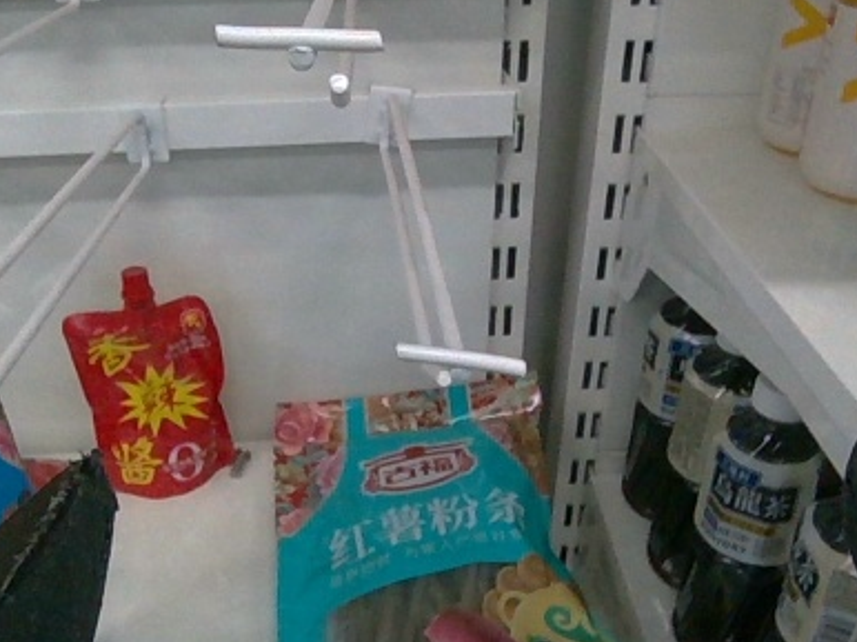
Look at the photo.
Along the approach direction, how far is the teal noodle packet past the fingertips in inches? 9.5
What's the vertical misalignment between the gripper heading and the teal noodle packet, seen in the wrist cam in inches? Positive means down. 12.8
